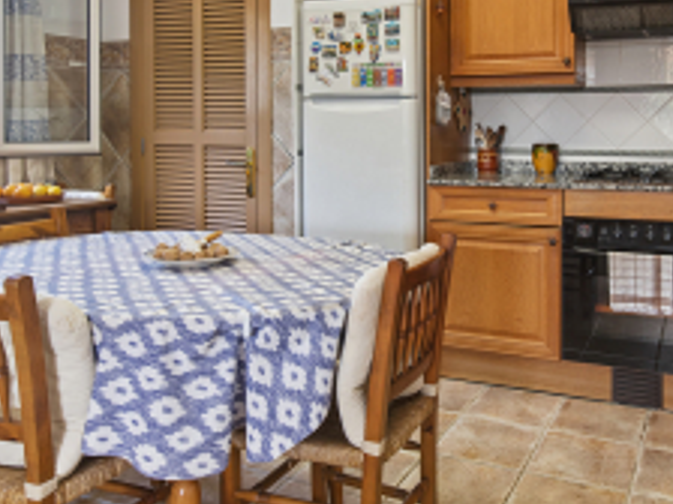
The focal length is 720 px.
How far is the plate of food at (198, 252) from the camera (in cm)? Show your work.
Endpoints: (154, 262), (229, 247)
Physical span ≈ 20.5 cm
Span in pixels = √((229 − 154)² + (262 − 247)²) = 76 px
Depth = focal length × physical span / span in pixels = 720 × 20.5 / 76 = 194.2 cm
